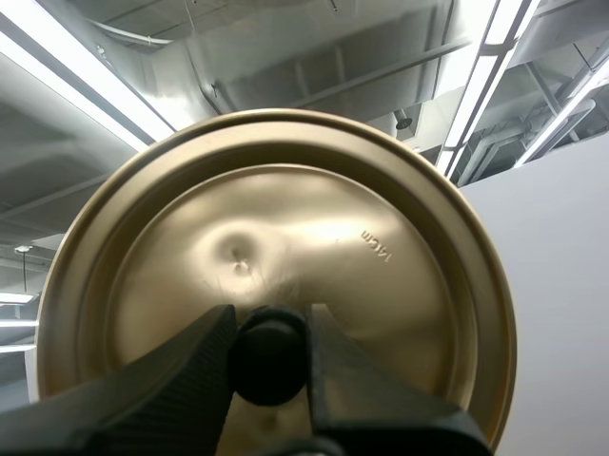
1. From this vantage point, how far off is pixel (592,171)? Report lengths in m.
0.44 metres from the camera.
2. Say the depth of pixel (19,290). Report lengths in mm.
Pixel (19,290) sits about 4346 millimetres away.
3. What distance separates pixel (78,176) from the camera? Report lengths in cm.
Its depth is about 243 centimetres.
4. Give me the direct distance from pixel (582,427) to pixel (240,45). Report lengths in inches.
Looks like 78 inches.
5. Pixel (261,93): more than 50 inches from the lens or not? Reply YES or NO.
YES
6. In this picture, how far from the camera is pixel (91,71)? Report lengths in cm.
Depth: 153 centimetres.
